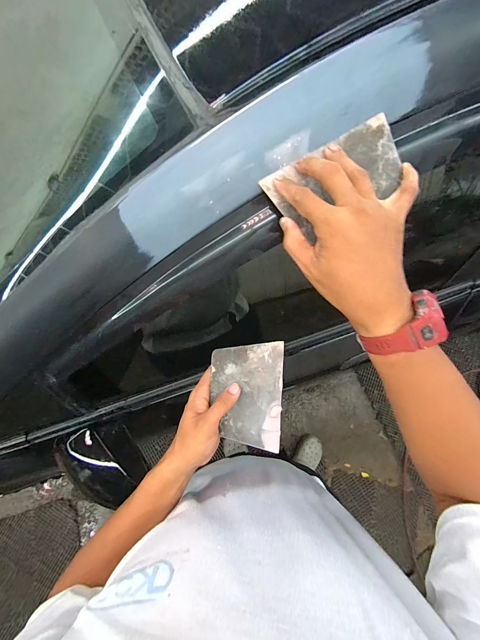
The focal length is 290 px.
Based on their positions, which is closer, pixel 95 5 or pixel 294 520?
pixel 294 520

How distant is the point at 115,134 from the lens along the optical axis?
2.521ft

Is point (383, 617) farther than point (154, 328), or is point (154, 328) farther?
point (154, 328)

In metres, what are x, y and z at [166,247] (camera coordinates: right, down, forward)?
(-0.088, -0.086, 0.346)

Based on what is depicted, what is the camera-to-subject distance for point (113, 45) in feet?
2.84

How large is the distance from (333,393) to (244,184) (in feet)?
4.63

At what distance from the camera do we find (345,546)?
29.6cm

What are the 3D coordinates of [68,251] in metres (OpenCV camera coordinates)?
(-0.209, -0.083, 0.354)

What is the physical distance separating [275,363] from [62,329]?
296mm

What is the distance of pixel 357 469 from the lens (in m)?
1.39

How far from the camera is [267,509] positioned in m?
0.35

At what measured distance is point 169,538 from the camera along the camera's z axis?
0.30 meters

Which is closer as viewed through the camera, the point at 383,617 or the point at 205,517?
the point at 383,617

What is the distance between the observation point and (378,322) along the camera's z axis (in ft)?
0.90

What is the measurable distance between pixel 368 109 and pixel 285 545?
0.45 metres

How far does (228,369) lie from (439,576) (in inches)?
11.25

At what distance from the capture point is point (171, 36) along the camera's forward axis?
30.51 inches

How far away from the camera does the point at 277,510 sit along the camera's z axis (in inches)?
13.77

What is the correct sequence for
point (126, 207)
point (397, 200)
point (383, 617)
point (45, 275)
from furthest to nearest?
point (45, 275) > point (126, 207) > point (397, 200) > point (383, 617)

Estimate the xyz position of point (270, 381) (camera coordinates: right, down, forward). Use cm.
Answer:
(4.1, 8.4, 39.6)

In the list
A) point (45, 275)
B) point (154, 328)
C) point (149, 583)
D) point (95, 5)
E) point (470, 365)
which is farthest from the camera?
point (470, 365)

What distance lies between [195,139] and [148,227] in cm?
10.6

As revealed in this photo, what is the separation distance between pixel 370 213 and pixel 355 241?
0.03 metres
